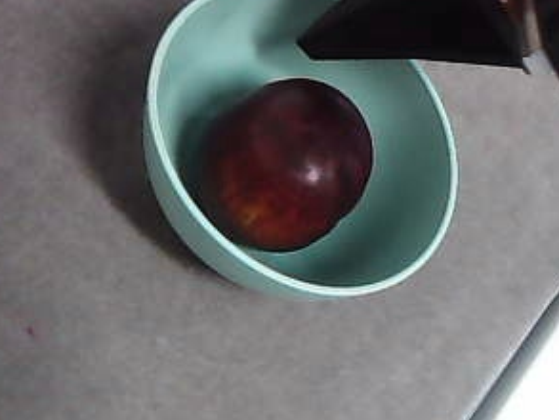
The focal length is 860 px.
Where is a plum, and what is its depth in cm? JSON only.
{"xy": [287, 170], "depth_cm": 30.1}
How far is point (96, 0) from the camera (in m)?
0.34
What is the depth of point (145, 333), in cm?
31.5
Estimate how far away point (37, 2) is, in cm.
32.7
